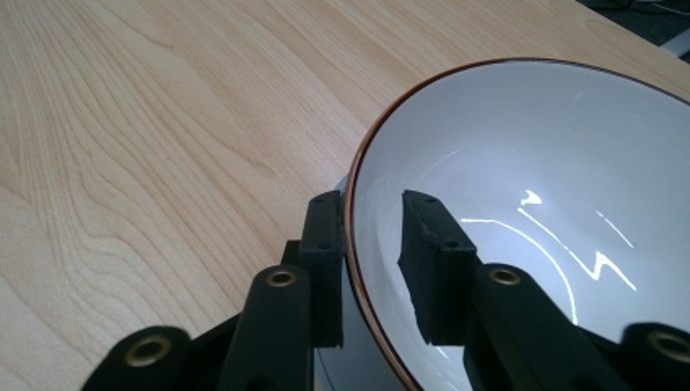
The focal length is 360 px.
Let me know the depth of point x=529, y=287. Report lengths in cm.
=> Around 6.3cm.
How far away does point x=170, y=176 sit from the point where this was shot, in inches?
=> The depth is 6.6in.
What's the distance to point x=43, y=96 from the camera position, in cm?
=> It's about 19.0cm away.
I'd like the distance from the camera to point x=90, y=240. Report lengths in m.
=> The camera is 0.151m from point x=90, y=240.
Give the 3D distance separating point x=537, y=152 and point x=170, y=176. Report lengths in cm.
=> Looks like 15.8cm.
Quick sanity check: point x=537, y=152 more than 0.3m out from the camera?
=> No
